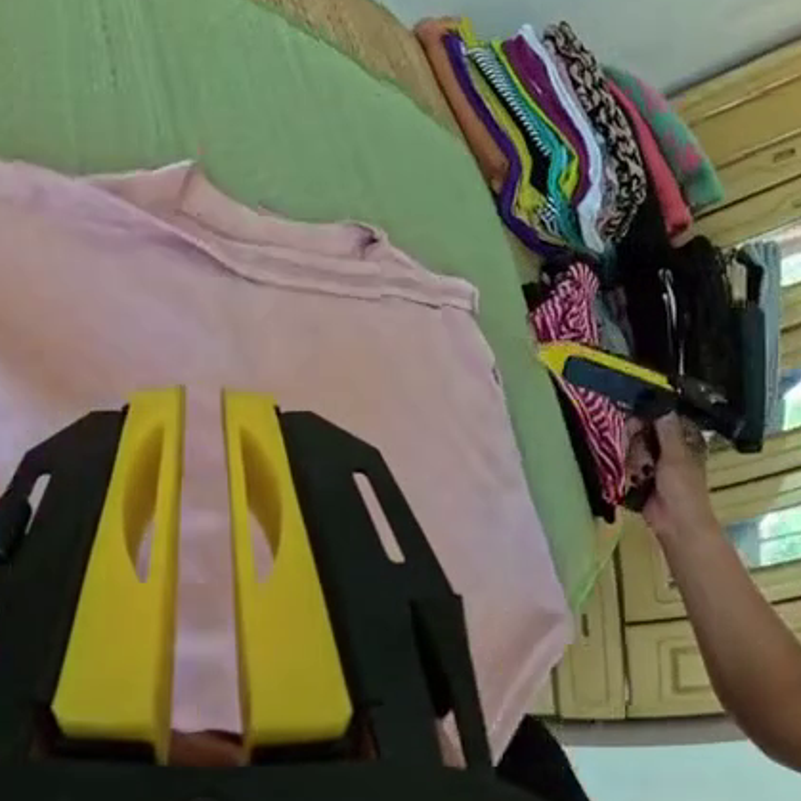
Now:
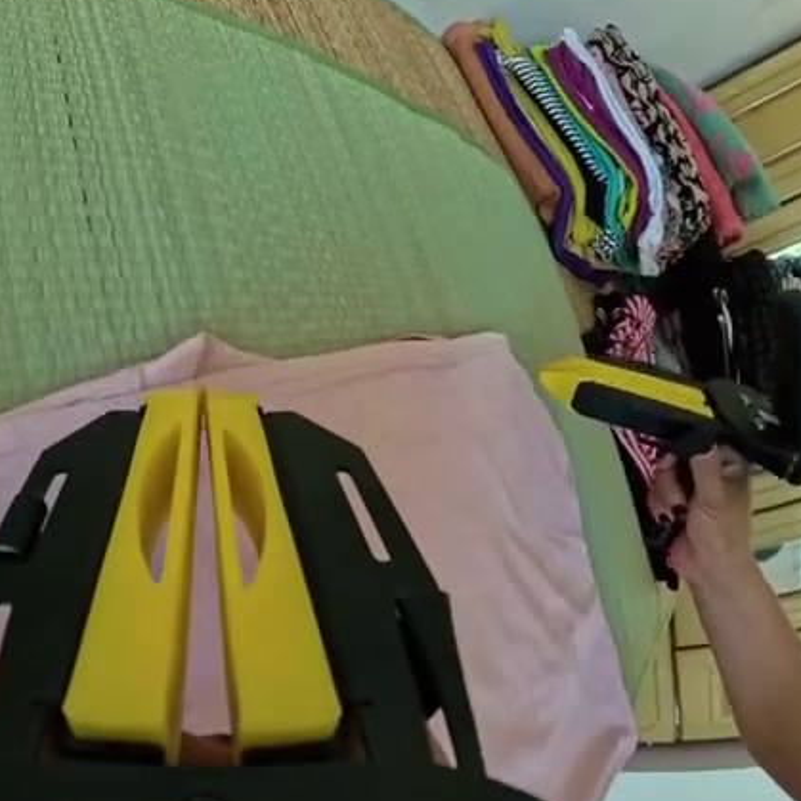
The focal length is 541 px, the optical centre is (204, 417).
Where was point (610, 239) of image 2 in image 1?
[553, 207]
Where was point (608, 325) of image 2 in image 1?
[550, 285]
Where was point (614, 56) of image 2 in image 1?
[565, 48]
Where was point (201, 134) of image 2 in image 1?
[198, 58]
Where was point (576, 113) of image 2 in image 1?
[527, 97]
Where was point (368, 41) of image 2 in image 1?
[340, 19]
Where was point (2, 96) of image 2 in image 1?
[62, 9]
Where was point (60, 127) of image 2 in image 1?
[100, 34]
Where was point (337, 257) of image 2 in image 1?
[296, 158]
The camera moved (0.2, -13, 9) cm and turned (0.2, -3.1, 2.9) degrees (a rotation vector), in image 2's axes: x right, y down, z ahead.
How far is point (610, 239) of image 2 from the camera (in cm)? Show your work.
In image 1: (553, 207)
Lens distortion: too large to triangulate
Estimated depth ≈ 71.5 cm
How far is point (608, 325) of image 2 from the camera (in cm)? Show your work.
In image 1: (550, 285)
Lens distortion: too large to triangulate
Estimated depth ≈ 76.7 cm
